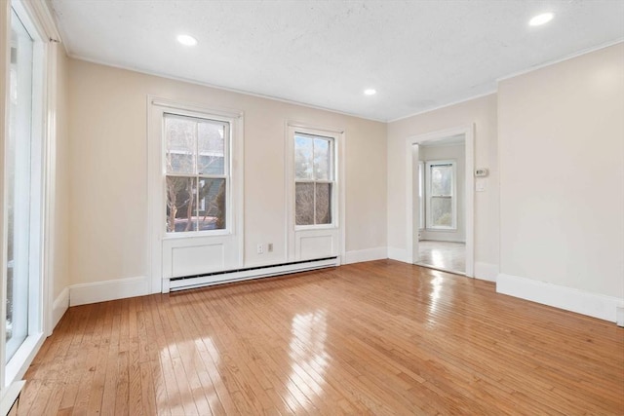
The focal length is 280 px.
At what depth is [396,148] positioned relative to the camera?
17.2ft

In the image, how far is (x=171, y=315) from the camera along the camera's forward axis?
2.73m

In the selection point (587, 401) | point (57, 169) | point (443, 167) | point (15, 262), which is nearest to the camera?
point (587, 401)

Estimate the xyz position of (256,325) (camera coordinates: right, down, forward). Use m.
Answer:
(-0.50, 1.07, 2.51)

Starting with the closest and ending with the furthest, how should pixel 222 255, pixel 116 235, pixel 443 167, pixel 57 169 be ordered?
1. pixel 57 169
2. pixel 116 235
3. pixel 222 255
4. pixel 443 167

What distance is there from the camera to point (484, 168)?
13.0 ft

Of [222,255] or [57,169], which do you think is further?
[222,255]

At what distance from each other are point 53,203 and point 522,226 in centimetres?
476

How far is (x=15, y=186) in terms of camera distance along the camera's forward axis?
1991mm

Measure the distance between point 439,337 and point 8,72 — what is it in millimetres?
3240

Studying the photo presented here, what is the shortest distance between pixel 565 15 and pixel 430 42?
101 cm

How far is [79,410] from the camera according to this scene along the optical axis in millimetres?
1474

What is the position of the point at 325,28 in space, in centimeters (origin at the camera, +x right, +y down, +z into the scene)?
(12, -159, 245)

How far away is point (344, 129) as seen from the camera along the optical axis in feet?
15.9

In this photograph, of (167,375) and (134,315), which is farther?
(134,315)

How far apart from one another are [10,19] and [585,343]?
4.34 meters

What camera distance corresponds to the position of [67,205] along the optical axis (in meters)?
2.87

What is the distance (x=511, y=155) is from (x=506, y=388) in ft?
8.92

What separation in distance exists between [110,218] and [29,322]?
1233 millimetres

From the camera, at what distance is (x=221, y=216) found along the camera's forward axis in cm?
382

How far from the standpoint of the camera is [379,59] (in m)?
3.00

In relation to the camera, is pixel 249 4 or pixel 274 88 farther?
pixel 274 88

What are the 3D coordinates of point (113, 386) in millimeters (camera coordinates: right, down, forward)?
(-1198, 1077, 1673)
